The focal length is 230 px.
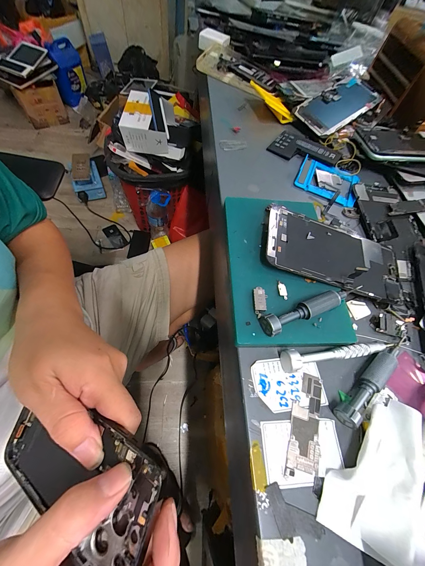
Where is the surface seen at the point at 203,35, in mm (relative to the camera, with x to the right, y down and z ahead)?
(-17, -480, 437)

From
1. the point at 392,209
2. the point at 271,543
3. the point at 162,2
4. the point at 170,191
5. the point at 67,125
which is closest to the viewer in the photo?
the point at 271,543

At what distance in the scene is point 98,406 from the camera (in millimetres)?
165

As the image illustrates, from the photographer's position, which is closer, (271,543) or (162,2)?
(271,543)

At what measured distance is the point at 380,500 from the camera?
15.1 cm

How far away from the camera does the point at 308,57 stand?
1.368ft

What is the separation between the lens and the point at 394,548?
0.455ft

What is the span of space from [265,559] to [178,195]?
973 millimetres

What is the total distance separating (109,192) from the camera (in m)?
1.19

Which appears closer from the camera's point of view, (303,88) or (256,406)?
(256,406)

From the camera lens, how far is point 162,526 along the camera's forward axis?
13.5 cm

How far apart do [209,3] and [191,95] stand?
2.387ft

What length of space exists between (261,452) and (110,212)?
3.974ft

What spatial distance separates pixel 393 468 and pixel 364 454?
0.069 feet

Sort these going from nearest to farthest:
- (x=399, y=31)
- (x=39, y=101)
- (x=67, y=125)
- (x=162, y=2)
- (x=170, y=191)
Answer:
(x=399, y=31) < (x=170, y=191) < (x=39, y=101) < (x=67, y=125) < (x=162, y=2)

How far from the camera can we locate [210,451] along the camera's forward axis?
0.73 m

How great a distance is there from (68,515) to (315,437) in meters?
0.16

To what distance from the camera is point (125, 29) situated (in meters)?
1.61

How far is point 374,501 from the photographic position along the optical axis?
0.15 m

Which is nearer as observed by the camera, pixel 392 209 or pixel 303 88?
pixel 392 209

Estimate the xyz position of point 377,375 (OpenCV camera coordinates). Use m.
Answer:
(0.136, 0.076, 0.185)

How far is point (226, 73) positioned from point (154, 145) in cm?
41.9

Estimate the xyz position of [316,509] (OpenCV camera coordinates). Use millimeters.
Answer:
(70, 154, 153)
